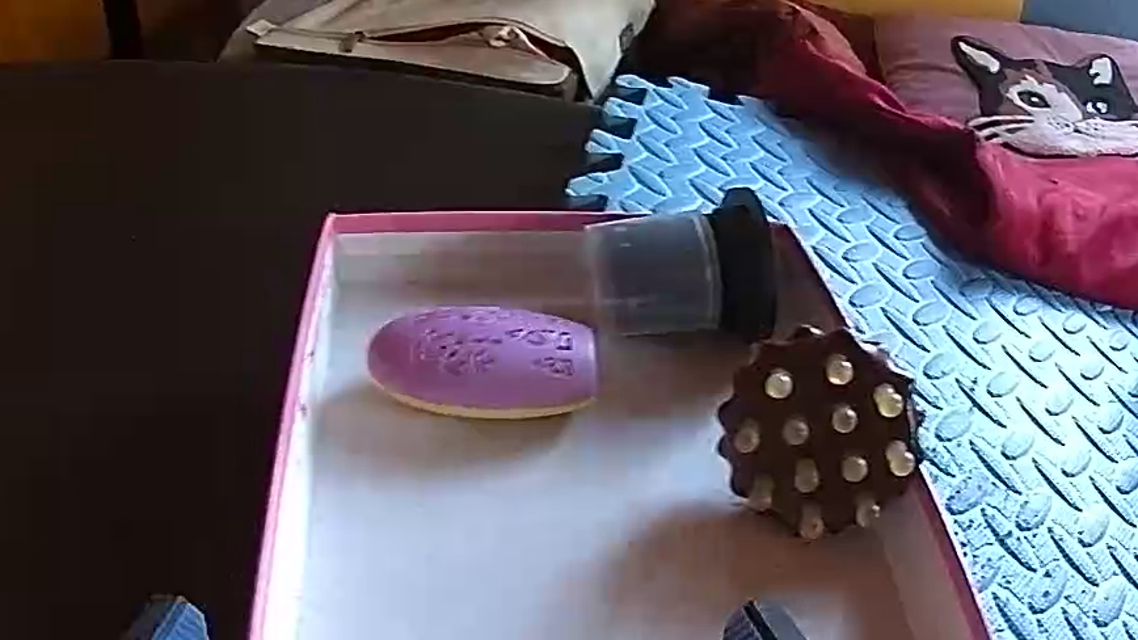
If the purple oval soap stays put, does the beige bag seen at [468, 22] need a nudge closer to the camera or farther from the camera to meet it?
closer

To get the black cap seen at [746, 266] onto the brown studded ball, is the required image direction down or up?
down

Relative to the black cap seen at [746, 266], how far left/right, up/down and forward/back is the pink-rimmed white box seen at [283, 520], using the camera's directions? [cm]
left: 14.5 cm, down: 7.6 cm and back: 5.4 cm

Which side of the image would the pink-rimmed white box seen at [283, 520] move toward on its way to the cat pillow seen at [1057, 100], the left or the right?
right

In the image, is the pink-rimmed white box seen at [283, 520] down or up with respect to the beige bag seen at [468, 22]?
down

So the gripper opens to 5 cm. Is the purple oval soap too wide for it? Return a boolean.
false

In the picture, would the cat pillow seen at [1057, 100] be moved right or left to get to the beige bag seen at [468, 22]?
left

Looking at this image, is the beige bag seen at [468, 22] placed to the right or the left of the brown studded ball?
left

